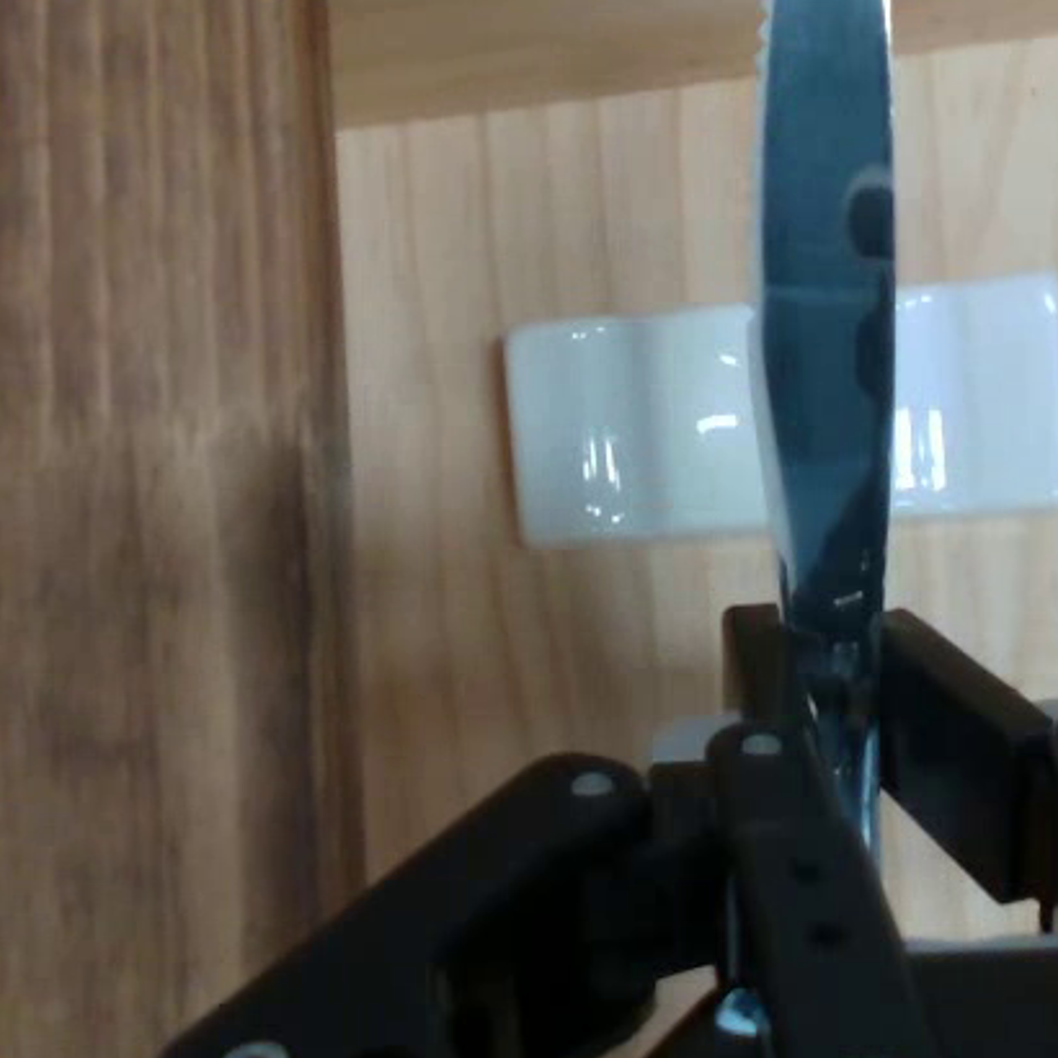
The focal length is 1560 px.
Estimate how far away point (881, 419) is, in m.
0.175
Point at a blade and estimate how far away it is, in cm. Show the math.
Location: (824, 339)
Edges: (757, 353), (891, 357)
Span in pixels = √((891 − 757)² + (357 − 353)²) = 134 px
Physical span ≈ 1.5 cm
Depth = focal length × physical span ÷ span in pixels = 1560 × 1.5 ÷ 134 = 17.5 cm
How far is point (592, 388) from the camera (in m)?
0.291
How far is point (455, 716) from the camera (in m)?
0.306
